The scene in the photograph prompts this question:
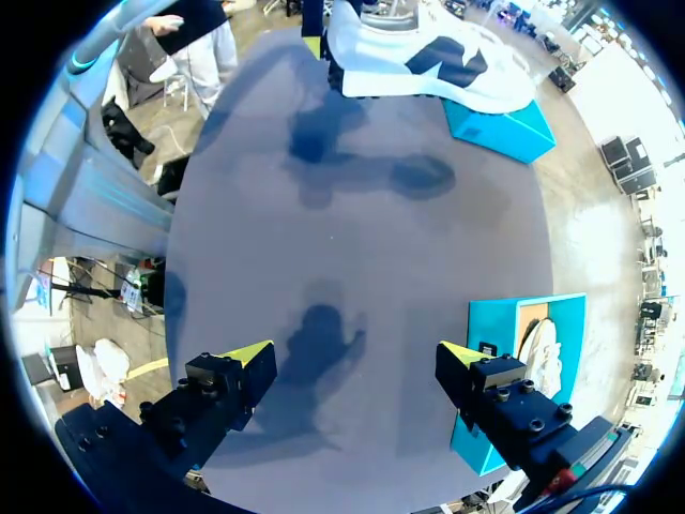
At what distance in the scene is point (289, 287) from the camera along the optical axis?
384 mm

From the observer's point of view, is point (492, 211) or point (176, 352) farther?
point (492, 211)

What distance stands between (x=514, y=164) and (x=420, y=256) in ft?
1.466

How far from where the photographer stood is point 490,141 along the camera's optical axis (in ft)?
1.498

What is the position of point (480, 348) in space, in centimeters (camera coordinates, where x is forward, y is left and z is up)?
(36.5, -23.5, -16.4)

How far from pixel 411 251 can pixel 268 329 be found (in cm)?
30.3

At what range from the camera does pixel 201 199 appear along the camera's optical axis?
380 mm

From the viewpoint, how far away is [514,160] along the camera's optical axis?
50.2cm

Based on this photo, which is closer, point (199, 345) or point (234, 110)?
point (199, 345)

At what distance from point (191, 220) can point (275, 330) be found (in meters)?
0.292

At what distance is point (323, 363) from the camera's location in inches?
14.73

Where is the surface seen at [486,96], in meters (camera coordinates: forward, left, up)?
(0.179, -0.152, 0.197)

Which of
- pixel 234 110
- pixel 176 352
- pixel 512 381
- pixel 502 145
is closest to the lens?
pixel 512 381

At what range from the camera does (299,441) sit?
34.3 cm

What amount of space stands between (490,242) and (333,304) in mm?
370

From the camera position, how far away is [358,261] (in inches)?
15.96

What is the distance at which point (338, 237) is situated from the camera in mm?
407

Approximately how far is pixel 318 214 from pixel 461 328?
36.3 cm

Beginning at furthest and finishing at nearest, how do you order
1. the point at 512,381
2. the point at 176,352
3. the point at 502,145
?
the point at 502,145
the point at 176,352
the point at 512,381

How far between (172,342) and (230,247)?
0.249 metres

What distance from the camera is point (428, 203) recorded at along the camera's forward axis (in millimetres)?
438

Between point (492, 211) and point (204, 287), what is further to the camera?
point (492, 211)

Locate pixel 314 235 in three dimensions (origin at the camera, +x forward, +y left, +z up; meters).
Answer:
(0.401, 0.079, 0.051)
